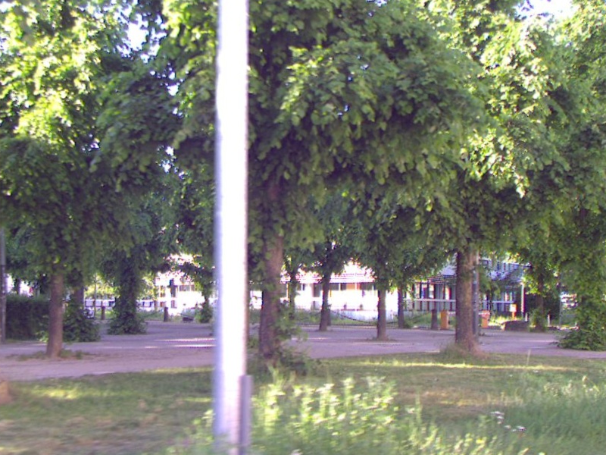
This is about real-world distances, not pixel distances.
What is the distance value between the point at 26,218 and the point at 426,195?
8725mm

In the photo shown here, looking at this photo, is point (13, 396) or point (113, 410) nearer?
point (113, 410)

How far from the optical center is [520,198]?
17.0 m

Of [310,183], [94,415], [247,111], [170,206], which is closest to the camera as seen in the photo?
[247,111]

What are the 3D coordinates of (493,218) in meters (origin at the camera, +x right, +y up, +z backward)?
(4.09, 0.14, -17.28)

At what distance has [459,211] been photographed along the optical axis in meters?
16.6

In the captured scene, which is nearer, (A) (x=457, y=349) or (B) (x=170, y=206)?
(A) (x=457, y=349)

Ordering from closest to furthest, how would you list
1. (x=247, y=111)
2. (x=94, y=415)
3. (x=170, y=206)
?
(x=247, y=111), (x=94, y=415), (x=170, y=206)

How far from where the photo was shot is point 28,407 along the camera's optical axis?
8359 millimetres

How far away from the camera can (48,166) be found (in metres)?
15.7

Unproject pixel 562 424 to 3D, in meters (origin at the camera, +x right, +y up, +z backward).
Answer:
(2.36, -1.75, -7.21)

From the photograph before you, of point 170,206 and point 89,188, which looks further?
point 170,206

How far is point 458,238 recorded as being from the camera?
16.9 m

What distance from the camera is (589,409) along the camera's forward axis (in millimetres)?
7510

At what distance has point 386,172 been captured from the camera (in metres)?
13.5

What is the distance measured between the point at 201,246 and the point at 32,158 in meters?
7.53

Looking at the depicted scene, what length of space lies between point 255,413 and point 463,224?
9567 mm

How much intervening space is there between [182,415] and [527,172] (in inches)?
390

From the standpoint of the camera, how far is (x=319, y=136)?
11.3 meters

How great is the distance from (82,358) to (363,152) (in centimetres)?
860

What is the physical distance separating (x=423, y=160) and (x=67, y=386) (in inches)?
238

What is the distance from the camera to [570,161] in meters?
16.9

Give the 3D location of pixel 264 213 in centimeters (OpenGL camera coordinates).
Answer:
(-65, 21, -1232)
